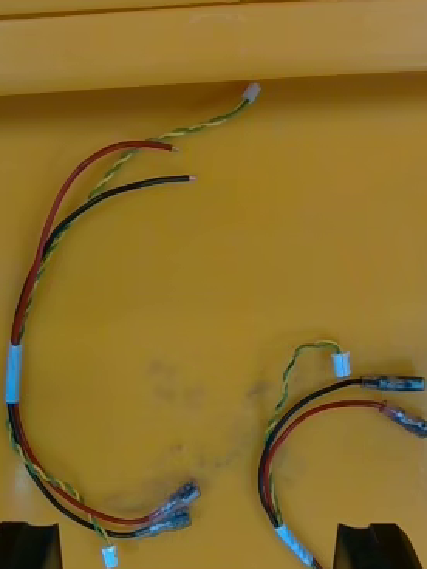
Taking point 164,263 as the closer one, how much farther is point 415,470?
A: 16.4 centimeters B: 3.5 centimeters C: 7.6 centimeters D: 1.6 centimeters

B

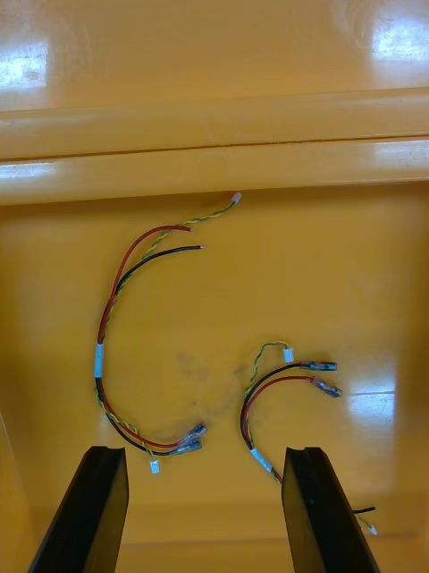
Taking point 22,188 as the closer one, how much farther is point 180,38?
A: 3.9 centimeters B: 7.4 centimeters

A

